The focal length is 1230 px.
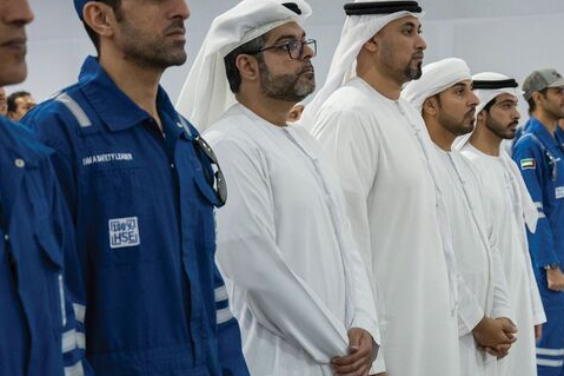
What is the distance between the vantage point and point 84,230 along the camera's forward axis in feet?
7.66

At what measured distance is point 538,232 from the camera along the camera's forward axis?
20.5 feet

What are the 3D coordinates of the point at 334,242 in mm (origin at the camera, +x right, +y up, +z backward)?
(144, -147, -3355)

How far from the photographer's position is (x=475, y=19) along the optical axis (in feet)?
45.4

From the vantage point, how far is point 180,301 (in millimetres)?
2413

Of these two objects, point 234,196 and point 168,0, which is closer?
point 168,0

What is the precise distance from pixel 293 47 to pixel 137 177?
119 cm

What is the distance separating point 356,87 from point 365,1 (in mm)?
341

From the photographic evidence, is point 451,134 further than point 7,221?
Yes

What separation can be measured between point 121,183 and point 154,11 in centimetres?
40

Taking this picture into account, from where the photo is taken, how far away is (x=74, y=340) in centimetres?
213

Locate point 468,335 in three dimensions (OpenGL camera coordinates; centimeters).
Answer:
(66, -52, -439)

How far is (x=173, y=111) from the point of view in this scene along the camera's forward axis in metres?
2.60

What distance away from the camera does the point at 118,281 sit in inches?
92.2

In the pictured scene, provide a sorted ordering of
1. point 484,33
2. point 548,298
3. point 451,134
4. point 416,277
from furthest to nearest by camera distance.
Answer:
point 484,33
point 548,298
point 451,134
point 416,277

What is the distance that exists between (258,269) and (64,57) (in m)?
11.9

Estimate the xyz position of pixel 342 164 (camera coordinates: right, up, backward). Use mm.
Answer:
(188, 74, -3867)

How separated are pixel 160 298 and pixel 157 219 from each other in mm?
151

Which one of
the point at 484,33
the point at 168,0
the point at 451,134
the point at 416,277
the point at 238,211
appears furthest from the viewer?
the point at 484,33

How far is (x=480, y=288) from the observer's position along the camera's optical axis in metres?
4.55

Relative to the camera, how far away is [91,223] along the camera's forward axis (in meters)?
2.33

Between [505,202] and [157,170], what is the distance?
10.8ft

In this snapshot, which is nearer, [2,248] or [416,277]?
[2,248]
